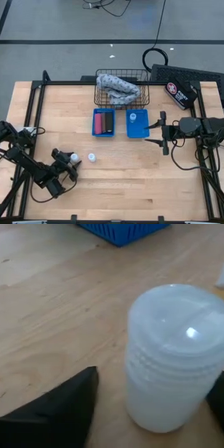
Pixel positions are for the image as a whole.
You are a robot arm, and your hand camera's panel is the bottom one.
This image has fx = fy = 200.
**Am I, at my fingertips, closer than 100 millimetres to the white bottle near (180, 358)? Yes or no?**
Yes

